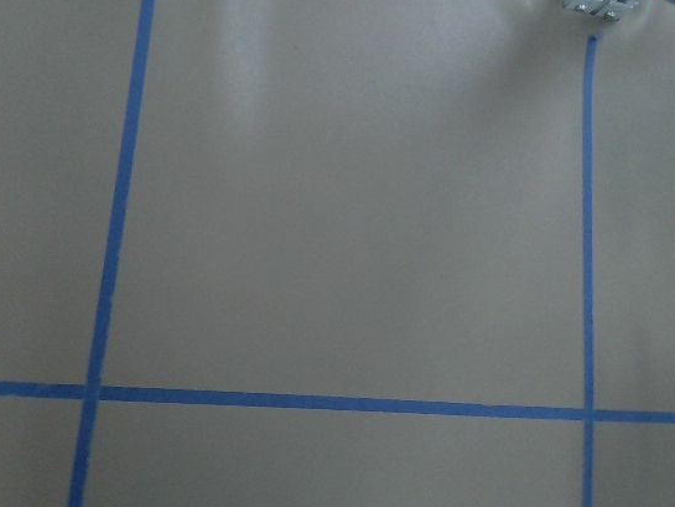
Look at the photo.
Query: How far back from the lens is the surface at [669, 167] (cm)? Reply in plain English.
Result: The surface at [669, 167] sits 55.1 centimetres from the camera.
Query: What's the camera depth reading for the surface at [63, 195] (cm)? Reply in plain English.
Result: By my estimate, the surface at [63, 195] is 42.1 centimetres from the camera.
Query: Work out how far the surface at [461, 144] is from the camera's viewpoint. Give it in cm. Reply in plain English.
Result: In this image, the depth of the surface at [461, 144] is roughly 50.2 centimetres.
